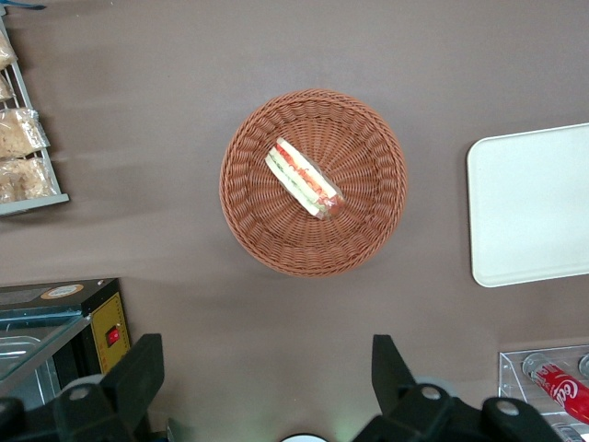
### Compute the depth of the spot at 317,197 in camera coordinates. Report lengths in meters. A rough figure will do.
0.49

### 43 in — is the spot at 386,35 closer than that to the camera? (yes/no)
yes

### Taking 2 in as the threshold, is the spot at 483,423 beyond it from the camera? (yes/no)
yes

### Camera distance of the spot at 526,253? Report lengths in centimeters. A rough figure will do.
63

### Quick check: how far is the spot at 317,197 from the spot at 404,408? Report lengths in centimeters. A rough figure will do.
40

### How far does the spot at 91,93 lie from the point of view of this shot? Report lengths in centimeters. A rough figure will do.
58

